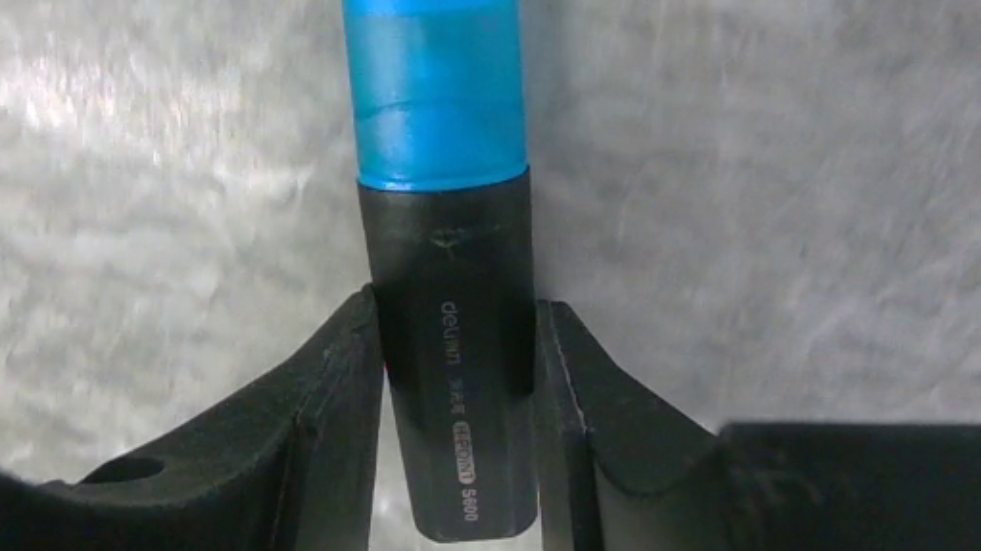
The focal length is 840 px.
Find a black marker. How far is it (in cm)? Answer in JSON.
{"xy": [432, 31], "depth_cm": 11.8}
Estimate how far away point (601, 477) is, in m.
0.069
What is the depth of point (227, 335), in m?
0.162
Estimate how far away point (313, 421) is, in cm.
8.7
